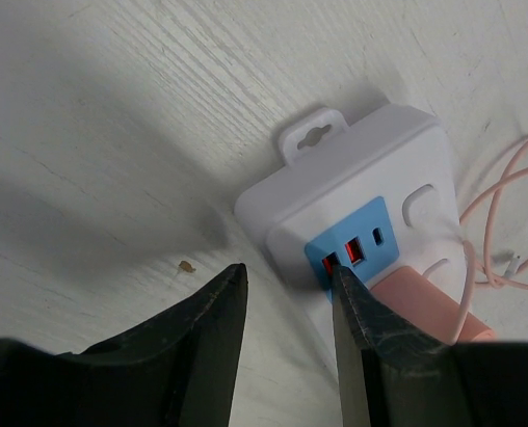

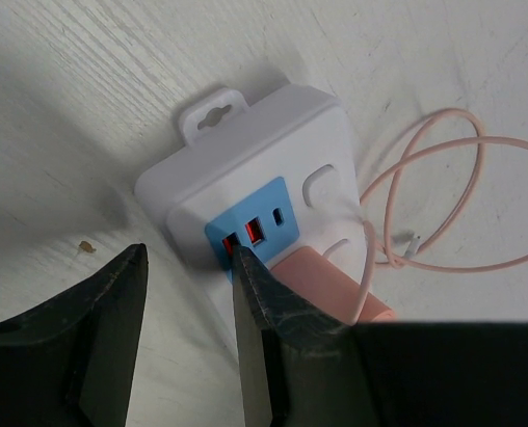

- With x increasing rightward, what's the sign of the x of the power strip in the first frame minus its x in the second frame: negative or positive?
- Positive
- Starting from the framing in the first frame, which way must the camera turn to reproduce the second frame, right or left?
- Right
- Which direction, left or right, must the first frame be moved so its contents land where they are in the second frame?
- Left
